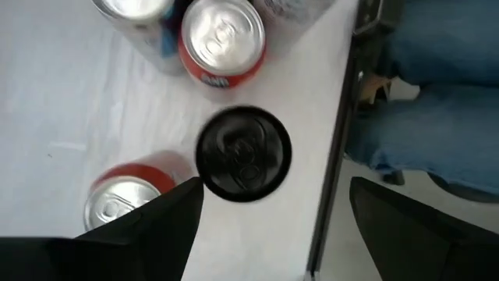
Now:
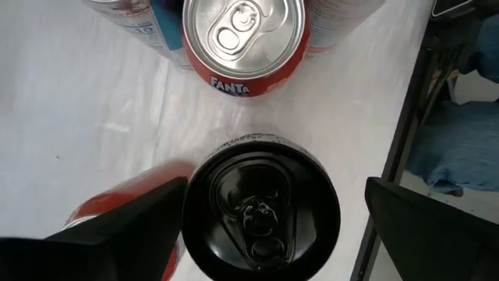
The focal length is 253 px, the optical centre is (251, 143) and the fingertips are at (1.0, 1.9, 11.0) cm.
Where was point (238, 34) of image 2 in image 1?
[220, 44]
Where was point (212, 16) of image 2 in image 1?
[202, 32]
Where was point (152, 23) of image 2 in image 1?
[156, 36]
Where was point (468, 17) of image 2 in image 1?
[374, 34]
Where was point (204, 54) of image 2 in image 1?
[197, 56]
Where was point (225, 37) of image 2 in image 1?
[211, 45]
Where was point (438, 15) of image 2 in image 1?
[356, 32]
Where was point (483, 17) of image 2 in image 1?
[383, 34]
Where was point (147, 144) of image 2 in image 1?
[136, 140]
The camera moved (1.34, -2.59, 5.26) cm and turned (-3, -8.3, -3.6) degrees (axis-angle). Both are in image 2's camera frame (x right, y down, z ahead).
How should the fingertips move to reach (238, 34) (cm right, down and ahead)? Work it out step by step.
Match in image 1: (220, 44)
Lens distortion: small
Without the rotation = (220, 44) rotated by (3, 8.3, 3.6) degrees = (263, 28)
Shift in x = 263 − 238 = 25 px
Pixels from centre = 263 − 251 = 12 px
Depth = (focal length × move right − pixels from centre × move ahead) / shift = (253 × 1.34 − 12 × 5.26) / 25 = (339.02 − 63.12) / 25 = 275.9 / 25 = 11.0 cm
Right of the camera = (x − centre x) × depth / focal length = (238 − 251) × 11.0 / 253 = -0.6 cm
Down from the camera = (y − centre y) × depth / focal length = (34 − 143) × 11.0 / 253 = -4.7 cm
From the fingertips = (right, down, depth) − fingertips = (-0.6, -4.7, 11.0) − (1.0, 1.9, 11.0) = (-1.6, -6.6, 0.0) cm
Is that point where the fingertips would close? no
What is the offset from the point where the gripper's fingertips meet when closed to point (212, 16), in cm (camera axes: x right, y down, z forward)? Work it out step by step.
Match in image 1: (202, 32)
Lens distortion: small
Without the rotation = (202, 32) rotated by (3, 8.3, 3.6) degrees = (246, 16)
Shift in x = 246 − 212 = 34 px
Pixels from centre = 246 − 251 = -5 px
Depth = (focal length × move right − pixels from centre × move ahead) / shift = (253 × 1.34 − (-5) × 5.26) / 34 = (339.02 − (-26.3)) / 34 = 365.32 / 34 = 10.7 cm
Right of the camera = (x − centre x) × depth / focal length = (212 − 251) × 10.7 / 253 = -1.6 cm
Down from the camera = (y − centre y) × depth / focal length = (16 − 143) × 10.7 / 253 = -5.4 cm
From the fingertips = (right, down, depth) − fingertips = (-1.6, -5.4, 10.7) − (1.0, 1.9, 11.0) = (-2.6, -7.3, -0.3) cm
Is that point where the fingertips would close? no
